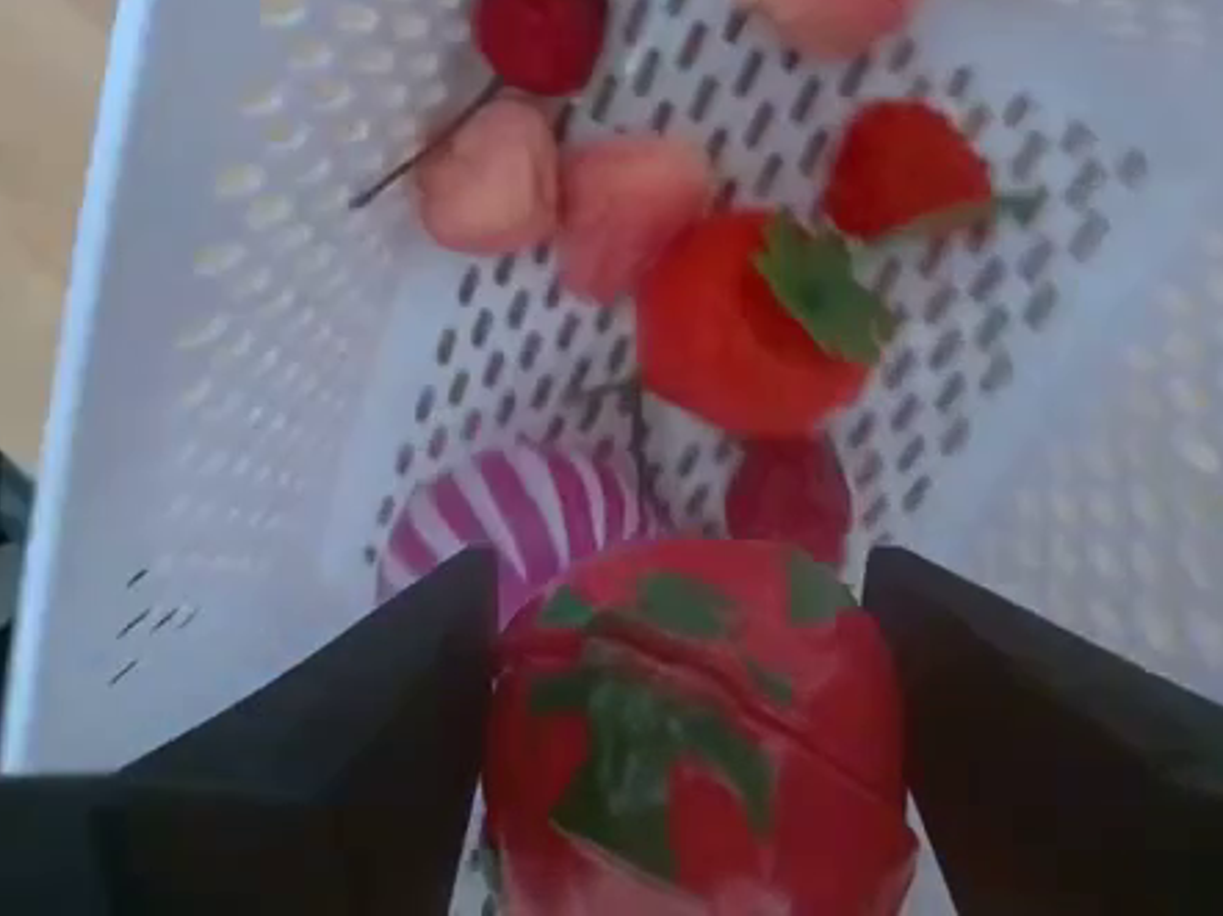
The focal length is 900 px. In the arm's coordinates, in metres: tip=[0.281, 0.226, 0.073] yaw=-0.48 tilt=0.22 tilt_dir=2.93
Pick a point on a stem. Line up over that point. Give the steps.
Stem: pixel (463, 117)
Where the gripper would land: (695, 578)
Offset right in the image ≈ -0.053 m
Offset up in the image ≈ 0.047 m
Image right, in the arm's axes = (cos(yaw), sin(yaw)) = (cos(-0.48), sin(-0.48)) = (0.887, -0.462)
Image up, in the arm's axes = (-sin(yaw), cos(yaw)) = (0.462, 0.887)
Move = offset right * image right + offset up * image up = -0.053 * (0.887, -0.462) + 0.047 * (0.462, 0.887) = (-0.025, 0.066) m
Target = tip + move = (0.281, 0.226) + (-0.025, 0.066) = (0.256, 0.292) m
Length of the move = sqrt((-0.025)^2 + 0.066^2) = 0.071 m
Already lined up (within 0.02 m)? 0.071 >= 0.02, so no
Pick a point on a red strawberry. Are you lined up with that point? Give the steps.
Red strawberry: pixel (762, 314)
Where the gripper would land: (695, 578)
Offset right in the image ≈ 0.004 m
Offset up in the image ≈ 0.019 m
Image right, in the arm's axes = (cos(yaw), sin(yaw)) = (cos(-0.48), sin(-0.48)) = (0.887, -0.462)
Image up, in the arm's axes = (-sin(yaw), cos(yaw)) = (0.462, 0.887)
Move = offset right * image right + offset up * image up = 0.004 * (0.887, -0.462) + 0.019 * (0.462, 0.887) = (0.012, 0.015) m
Target = tip + move = (0.281, 0.226) + (0.012, 0.015) = (0.293, 0.241) m
Length of the move = sqrt(0.012^2 + 0.015^2) = 0.019 m
Lined up (within 0.02 m)? 0.019 < 0.02, so yes
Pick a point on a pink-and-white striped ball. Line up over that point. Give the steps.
Pink-and-white striped ball: pixel (521, 518)
Where the gripper would land: (695, 578)
Offset right in the image ≈ -0.037 m
Offset up in the image ≈ -0.020 m (measured in the arm's xy plane; from this camera angle, the point appears above the landing spot)
Image right, in the arm's axes = (cos(yaw), sin(yaw)) = (cos(-0.48), sin(-0.48)) = (0.887, -0.462)
Image up, in the arm's axes = (-sin(yaw), cos(yaw)) = (0.462, 0.887)
Move = offset right * image right + offset up * image up = -0.037 * (0.887, -0.462) + (-0.020) * (0.462, 0.887) = (-0.042, -0.001) m
Target = tip + move = (0.281, 0.226) + (-0.042, -0.001) = (0.239, 0.225) m
Length of the move = sqrt((-0.042)^2 + (-0.001)^2) = 0.042 m
Already lined up (within 0.02 m)? 0.042 >= 0.02, so no
